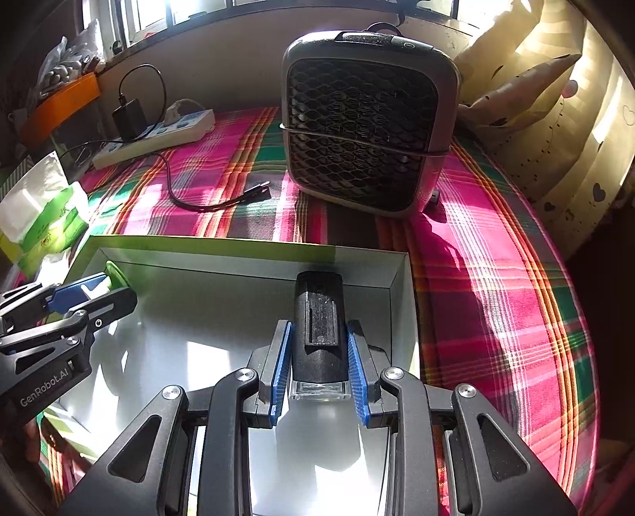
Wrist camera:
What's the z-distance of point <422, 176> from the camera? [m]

0.134 m

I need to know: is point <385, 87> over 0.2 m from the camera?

No

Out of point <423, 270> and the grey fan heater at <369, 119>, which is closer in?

The grey fan heater at <369, 119>

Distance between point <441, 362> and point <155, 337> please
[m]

0.175 m

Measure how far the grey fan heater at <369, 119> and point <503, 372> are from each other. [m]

0.176 m

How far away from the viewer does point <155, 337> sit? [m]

0.127 m

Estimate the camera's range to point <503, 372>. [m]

0.110 m

